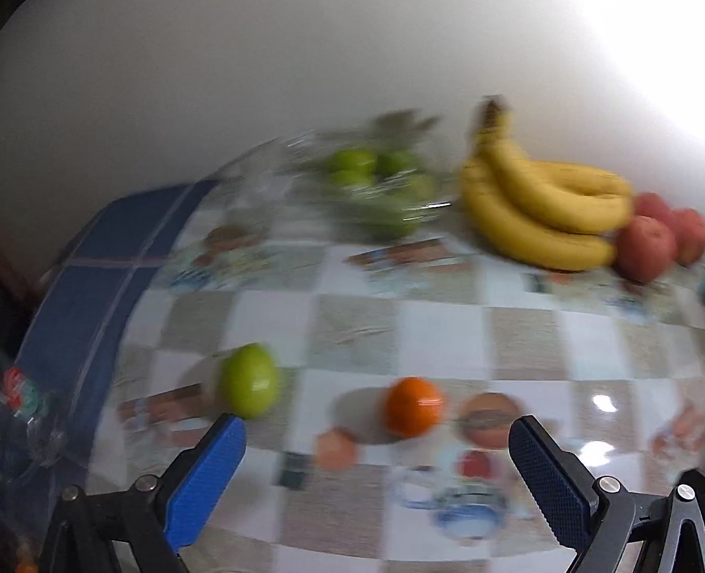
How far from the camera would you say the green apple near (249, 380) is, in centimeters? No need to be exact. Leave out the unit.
18

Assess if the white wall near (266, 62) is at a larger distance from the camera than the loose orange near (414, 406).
yes

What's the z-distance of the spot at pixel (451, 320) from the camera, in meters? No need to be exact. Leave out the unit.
0.23

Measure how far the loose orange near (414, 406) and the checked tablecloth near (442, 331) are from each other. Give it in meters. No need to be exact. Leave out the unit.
0.08

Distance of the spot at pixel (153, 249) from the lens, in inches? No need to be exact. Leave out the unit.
13

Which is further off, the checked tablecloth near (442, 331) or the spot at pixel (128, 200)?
spot at pixel (128, 200)

